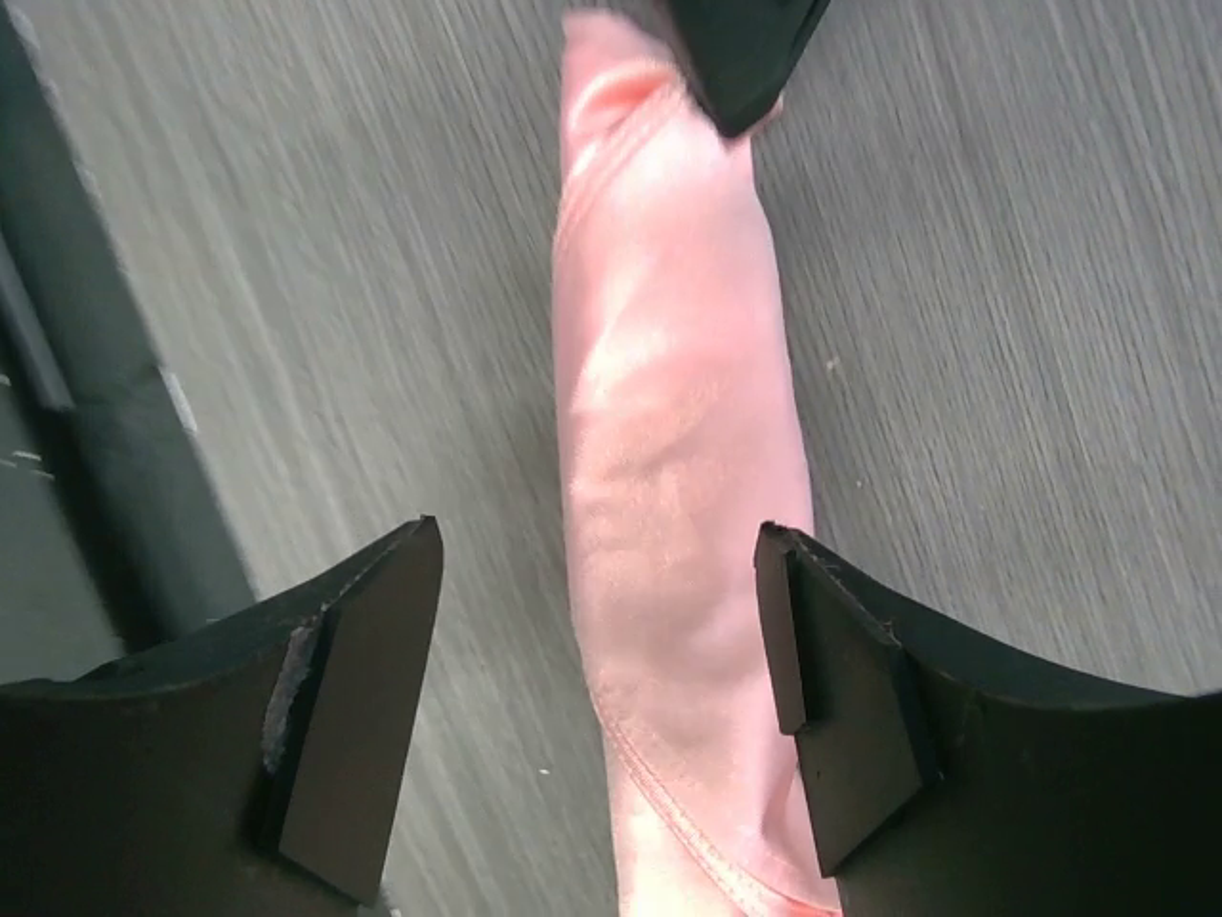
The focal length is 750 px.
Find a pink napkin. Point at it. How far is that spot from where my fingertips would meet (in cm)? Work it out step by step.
Where the fingertips would meet: at (599, 548), depth ≈ 14.9 cm
Pink napkin: at (680, 438), depth ≈ 18.2 cm
Forward = object depth - fingertip depth = 18.2 - 14.9 = 3.3 cm
Right of the fingertips ≈ 1.9 cm
Down from the fingertips ≈ -2.3 cm
Straight-line distance = √(forward² + right² + down²) = √(3.3² + 1.9² + (-2.3)²) = 4.4 cm
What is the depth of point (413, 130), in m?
0.198
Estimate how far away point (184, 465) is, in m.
0.207
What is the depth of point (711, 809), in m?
0.184
